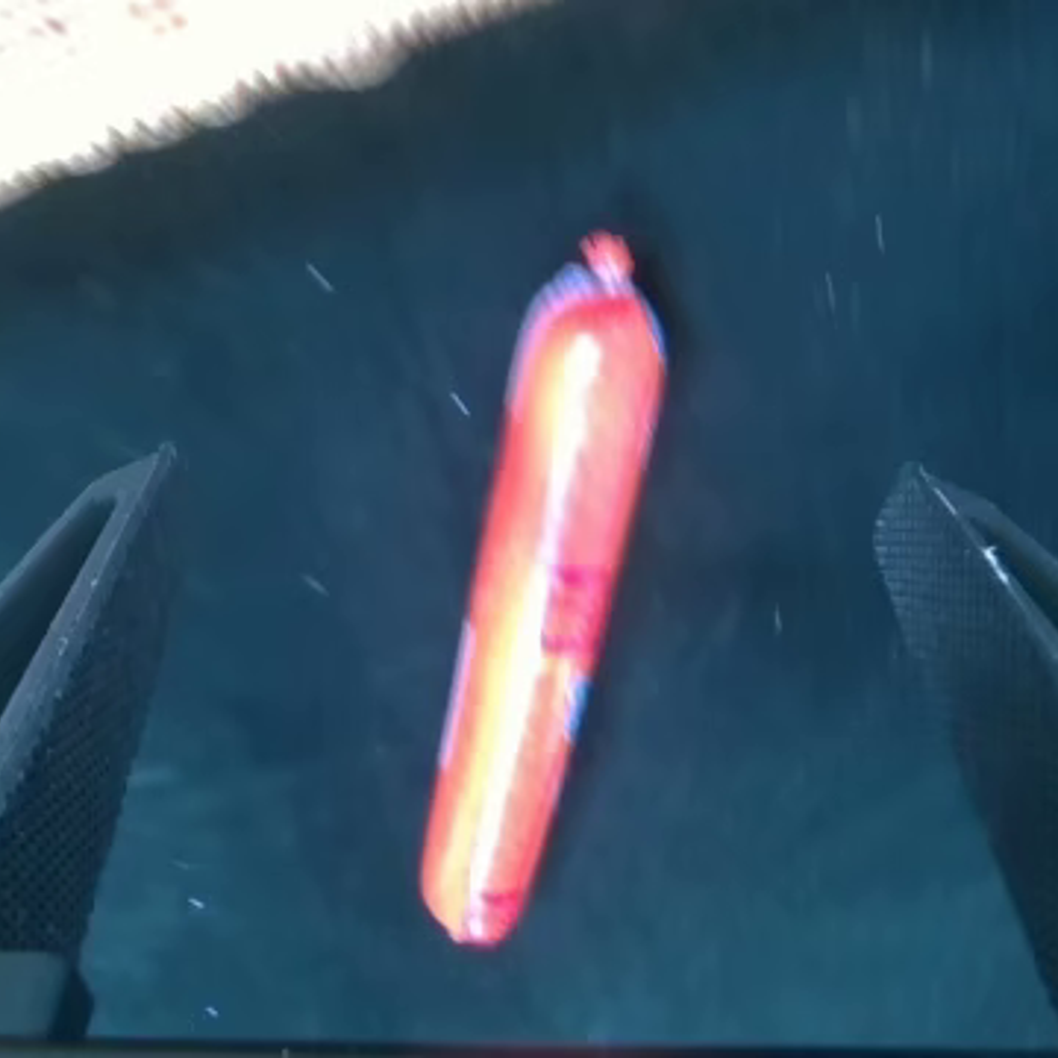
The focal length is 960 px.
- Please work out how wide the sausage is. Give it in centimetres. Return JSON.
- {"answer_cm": 2.9}
